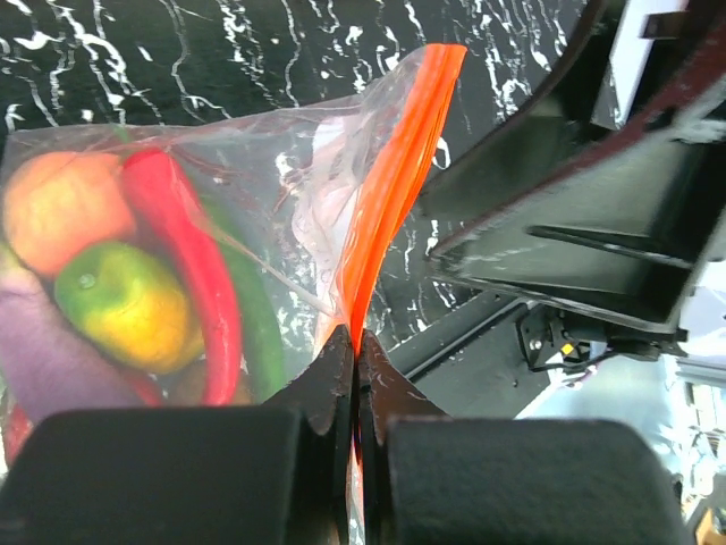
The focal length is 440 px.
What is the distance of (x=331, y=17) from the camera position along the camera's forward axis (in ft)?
1.265

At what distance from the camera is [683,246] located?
13.6cm

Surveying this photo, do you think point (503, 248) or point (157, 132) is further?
point (157, 132)

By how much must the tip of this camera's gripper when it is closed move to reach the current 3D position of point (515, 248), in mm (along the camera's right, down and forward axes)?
(52, -29, -3)

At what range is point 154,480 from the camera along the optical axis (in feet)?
0.100

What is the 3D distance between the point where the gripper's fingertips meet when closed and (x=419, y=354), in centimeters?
31.4

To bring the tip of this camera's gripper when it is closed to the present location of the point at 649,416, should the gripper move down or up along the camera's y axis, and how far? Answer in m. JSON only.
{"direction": "down", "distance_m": 0.215}

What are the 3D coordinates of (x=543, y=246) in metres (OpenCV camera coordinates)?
(0.059, -0.010, 0.146)

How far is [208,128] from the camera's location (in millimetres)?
328

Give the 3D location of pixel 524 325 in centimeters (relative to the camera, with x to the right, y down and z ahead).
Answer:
(19.3, 5.8, 53.2)

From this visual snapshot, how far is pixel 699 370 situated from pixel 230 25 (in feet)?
2.957

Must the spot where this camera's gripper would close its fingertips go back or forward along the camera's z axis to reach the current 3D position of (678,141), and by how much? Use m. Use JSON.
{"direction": "back", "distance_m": 0.026}

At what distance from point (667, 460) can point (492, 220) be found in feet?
2.870

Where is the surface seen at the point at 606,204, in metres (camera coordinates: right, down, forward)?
(0.076, -0.023, 0.138)

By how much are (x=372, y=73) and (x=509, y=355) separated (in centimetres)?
34.8

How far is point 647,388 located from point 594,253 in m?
0.731

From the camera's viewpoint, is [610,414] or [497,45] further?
[610,414]

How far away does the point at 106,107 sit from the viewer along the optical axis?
291 millimetres

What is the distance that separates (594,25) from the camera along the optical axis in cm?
17.9

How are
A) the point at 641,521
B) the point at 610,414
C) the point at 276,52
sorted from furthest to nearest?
the point at 610,414, the point at 276,52, the point at 641,521

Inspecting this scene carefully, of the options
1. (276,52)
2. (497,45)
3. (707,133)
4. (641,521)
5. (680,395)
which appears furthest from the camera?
(680,395)

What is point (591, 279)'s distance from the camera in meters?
0.151

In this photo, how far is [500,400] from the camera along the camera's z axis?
514 mm

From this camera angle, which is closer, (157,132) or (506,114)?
(157,132)

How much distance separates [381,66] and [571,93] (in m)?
0.267

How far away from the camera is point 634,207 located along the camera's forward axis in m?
0.138

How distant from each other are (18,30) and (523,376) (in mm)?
558
